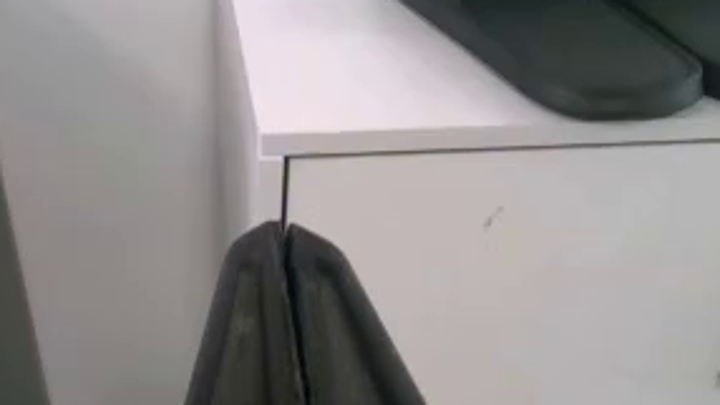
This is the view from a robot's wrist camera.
**Question:** Who is nearer to the camera, the spot at pixel <61, 323> or the spot at pixel <597, 262>?
**Answer:** The spot at pixel <597, 262>

**Question:** Camera distance of the spot at pixel <449, 257>?
**Answer:** 42.5 centimeters

**Question:** Estimate the camera's range to the spot at pixel <497, 398>.
**Answer:** 49.4 centimeters

**Question:** From where this photo was taken, how far away is the spot at pixel <534, 79>?
**Answer:** 39.5 centimeters

